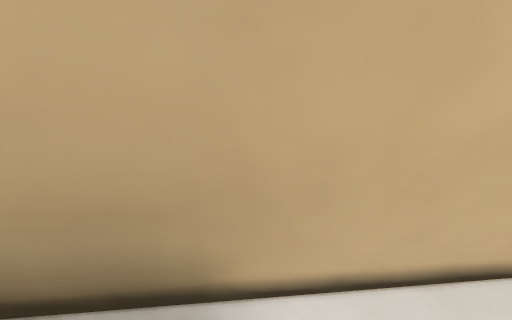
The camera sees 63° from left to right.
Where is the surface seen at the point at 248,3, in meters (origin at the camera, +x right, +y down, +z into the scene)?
(-0.007, -0.148, 0.392)

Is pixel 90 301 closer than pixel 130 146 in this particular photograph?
No

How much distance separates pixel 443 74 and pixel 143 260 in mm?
476

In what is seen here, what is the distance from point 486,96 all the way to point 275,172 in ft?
0.956

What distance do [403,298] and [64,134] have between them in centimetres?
63.9

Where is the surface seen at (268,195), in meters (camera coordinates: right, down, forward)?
(0.017, 0.049, 0.573)

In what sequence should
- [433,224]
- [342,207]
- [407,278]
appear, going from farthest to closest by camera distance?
1. [407,278]
2. [433,224]
3. [342,207]

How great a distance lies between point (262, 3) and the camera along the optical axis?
0.395m

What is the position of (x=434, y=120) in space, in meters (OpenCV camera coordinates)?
(0.236, -0.052, 0.547)

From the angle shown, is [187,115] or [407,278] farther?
[407,278]

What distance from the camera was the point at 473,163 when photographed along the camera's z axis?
62.5 cm

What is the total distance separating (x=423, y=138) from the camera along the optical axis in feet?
1.856

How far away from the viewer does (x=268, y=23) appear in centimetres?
40.9

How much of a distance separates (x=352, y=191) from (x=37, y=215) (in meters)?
0.421

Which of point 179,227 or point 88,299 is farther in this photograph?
point 88,299

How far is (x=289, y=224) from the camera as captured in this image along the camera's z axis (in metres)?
0.626

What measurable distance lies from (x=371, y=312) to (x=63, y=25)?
64.4cm

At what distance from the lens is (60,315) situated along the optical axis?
60.9 centimetres

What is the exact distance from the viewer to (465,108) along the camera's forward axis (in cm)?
54.5

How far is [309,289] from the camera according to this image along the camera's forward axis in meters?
0.766

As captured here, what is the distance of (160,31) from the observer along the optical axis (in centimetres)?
39.1

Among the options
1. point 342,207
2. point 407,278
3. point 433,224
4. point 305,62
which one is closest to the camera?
point 305,62

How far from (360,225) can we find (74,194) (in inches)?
16.78
